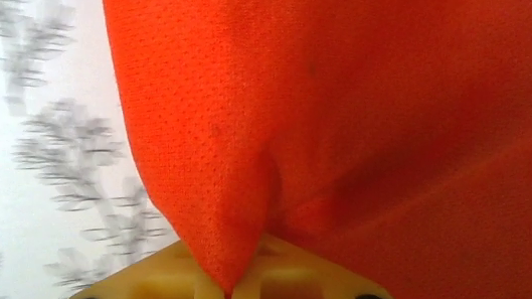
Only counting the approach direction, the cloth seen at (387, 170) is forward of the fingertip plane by 13 millimetres.
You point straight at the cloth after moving 41 millimetres to the right and 14 millimetres up.
